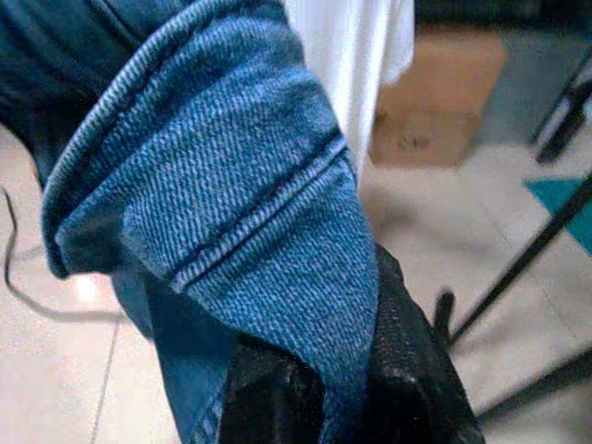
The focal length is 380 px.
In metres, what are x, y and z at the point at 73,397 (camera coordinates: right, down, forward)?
(-0.461, 0.370, 0.765)

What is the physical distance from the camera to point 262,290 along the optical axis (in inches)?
2.40

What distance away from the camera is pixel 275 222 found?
62mm

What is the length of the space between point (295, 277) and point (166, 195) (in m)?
0.028

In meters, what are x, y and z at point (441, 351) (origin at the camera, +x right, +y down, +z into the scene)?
(0.025, 0.023, 0.064)

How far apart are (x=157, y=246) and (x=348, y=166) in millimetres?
39

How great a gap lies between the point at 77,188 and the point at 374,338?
0.063 meters

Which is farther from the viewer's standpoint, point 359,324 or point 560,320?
point 560,320

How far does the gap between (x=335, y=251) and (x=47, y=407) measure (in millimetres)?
936

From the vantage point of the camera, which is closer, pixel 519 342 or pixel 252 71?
pixel 252 71

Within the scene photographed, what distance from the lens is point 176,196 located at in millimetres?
68

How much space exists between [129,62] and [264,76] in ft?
0.081

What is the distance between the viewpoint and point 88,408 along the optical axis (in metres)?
0.753

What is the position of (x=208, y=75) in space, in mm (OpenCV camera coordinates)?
(-16, -27, 70)

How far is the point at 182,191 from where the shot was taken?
0.068 metres

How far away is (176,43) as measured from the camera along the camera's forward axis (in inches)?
2.63

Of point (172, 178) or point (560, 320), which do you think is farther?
point (560, 320)

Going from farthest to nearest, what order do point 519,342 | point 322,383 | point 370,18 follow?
1. point 519,342
2. point 370,18
3. point 322,383

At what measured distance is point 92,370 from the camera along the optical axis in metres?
0.803

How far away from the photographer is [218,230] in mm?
66

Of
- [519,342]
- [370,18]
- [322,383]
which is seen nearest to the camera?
[322,383]

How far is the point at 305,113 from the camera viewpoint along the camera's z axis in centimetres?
7.4
